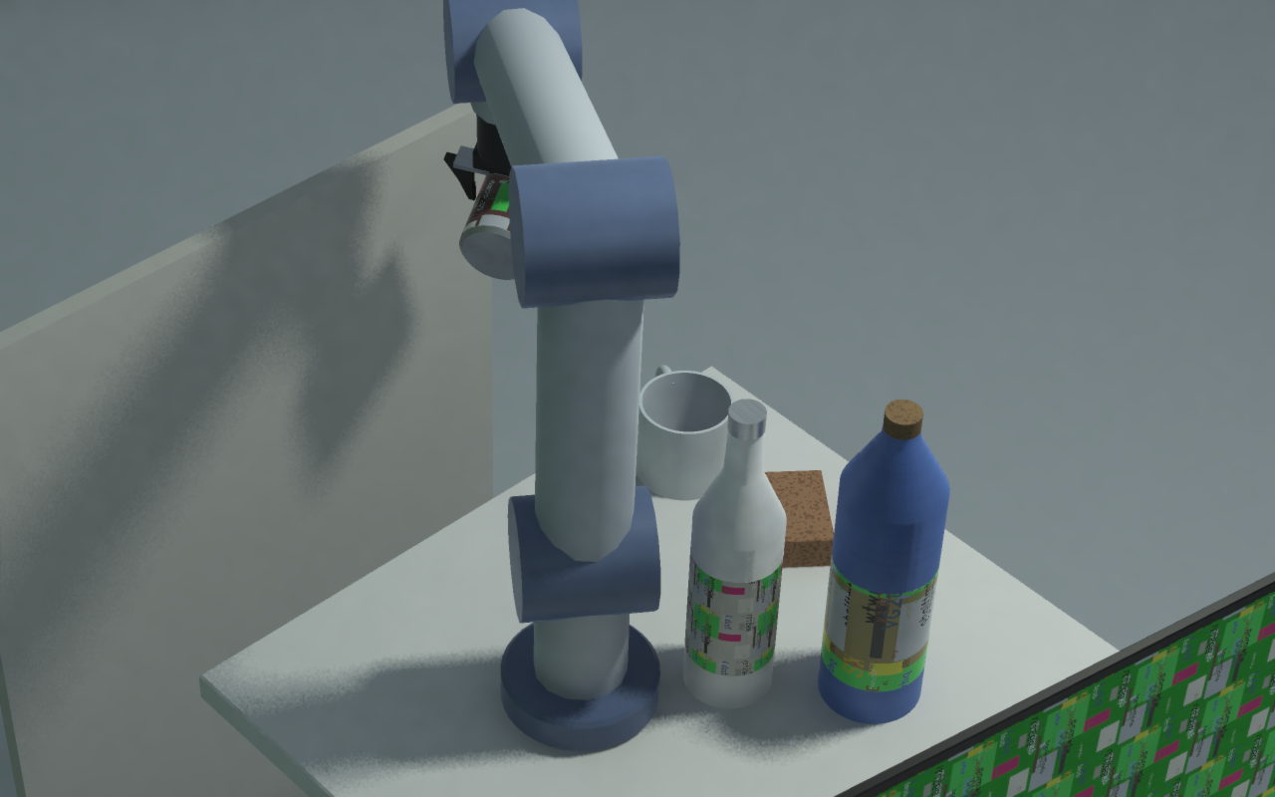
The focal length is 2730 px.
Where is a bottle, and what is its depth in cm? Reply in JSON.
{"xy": [884, 572], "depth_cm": 216.8}
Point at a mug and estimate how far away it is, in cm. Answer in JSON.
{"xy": [681, 432], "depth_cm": 243.1}
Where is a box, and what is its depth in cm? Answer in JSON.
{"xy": [804, 517], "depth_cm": 242.4}
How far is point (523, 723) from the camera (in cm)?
225.4
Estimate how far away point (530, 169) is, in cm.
193.7
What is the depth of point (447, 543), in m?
2.432
